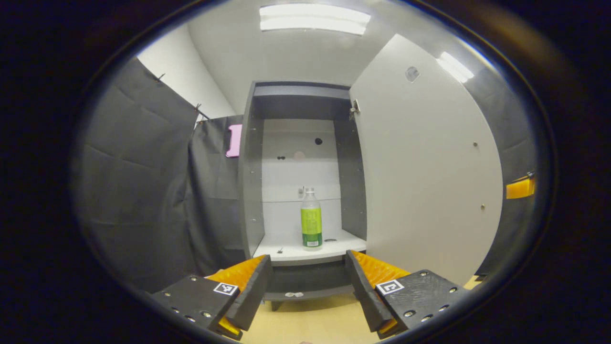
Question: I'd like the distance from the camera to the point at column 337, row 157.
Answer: 774 mm.

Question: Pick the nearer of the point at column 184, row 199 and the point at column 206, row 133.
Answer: The point at column 184, row 199.

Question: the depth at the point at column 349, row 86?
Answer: 539 mm.

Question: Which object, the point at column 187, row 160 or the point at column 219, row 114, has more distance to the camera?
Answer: The point at column 219, row 114.

